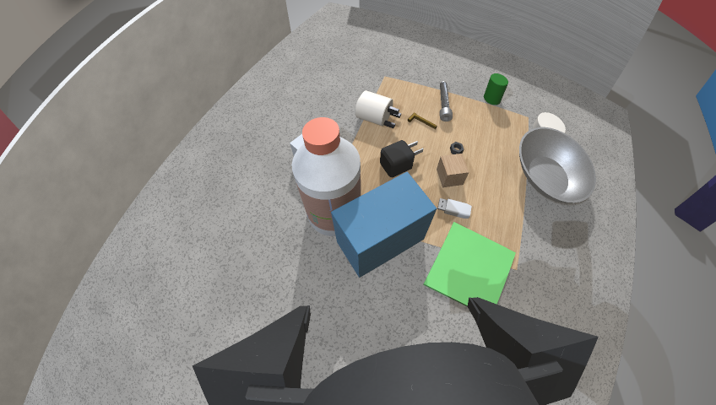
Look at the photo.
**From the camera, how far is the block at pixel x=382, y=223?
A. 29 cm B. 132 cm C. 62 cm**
A

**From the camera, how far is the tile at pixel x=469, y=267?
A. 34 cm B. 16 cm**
A

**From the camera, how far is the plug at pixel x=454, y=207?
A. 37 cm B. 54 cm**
A

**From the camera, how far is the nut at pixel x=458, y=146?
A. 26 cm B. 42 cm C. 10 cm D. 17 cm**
B

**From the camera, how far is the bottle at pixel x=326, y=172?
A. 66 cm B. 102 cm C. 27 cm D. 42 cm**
C

